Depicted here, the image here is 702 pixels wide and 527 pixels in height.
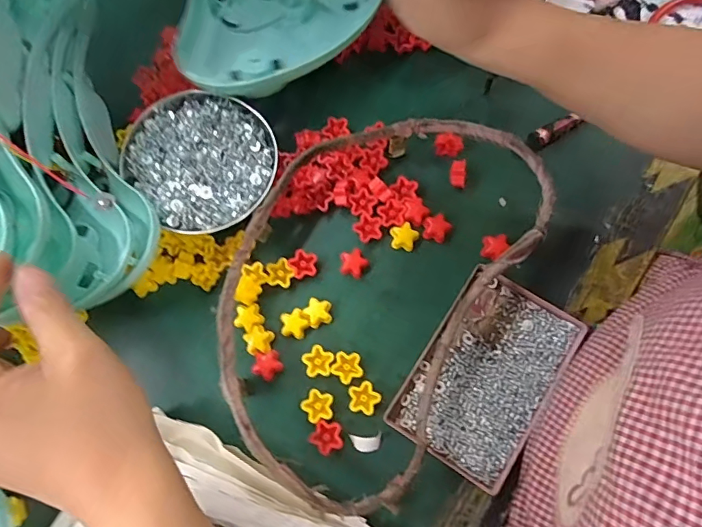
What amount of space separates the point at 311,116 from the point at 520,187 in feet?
0.74

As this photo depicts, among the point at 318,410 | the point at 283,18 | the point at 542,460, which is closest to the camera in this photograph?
the point at 542,460

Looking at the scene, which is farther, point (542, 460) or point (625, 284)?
point (625, 284)

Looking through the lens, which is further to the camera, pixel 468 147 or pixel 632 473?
pixel 468 147

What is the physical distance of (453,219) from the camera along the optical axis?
0.43m

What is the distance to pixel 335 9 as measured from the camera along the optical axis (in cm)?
45.2

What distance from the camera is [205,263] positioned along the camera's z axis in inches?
16.31

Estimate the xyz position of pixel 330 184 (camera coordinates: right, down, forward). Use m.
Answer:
(-0.020, -0.076, 0.437)

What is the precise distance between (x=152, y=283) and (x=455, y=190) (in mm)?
298

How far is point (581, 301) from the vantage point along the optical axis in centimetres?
40.7

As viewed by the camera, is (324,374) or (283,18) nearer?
(324,374)

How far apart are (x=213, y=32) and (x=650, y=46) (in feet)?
1.17

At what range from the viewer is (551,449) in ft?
1.03

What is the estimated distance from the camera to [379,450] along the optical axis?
0.39 metres

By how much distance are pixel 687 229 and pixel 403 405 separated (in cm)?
99.0

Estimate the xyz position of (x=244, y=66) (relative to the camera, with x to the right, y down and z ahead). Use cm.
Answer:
(-9.9, -18.2, 42.1)

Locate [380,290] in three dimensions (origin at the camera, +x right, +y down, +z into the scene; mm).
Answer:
(27, 25, 420)

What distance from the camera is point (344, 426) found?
39.0 centimetres

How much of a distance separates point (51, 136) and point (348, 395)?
316mm

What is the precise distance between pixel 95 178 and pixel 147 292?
0.362ft

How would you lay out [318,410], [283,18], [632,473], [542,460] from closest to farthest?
1. [632,473]
2. [542,460]
3. [318,410]
4. [283,18]

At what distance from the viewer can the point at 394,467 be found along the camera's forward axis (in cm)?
38.8

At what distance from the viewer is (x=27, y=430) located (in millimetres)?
179
